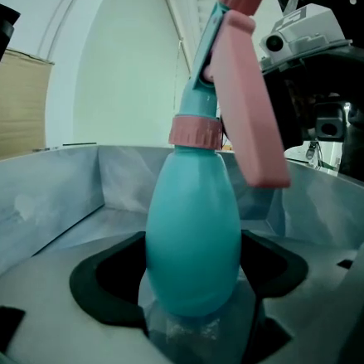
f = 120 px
sensor-to-teal spray bottle near (192, 232) distance: 2.4 inches
the spot at (119, 226) vs the spot at (160, 60) farther: The spot at (160, 60)
farther item, the spot at (188, 161) vs the spot at (286, 224): The spot at (286, 224)
the spot at (293, 192) camera depth: 5.3 inches
sensor-to-spot at (294, 215) distance: 5.2 inches
distance from the spot at (286, 224) to the teal spray bottle near (192, 232): 7.0 inches
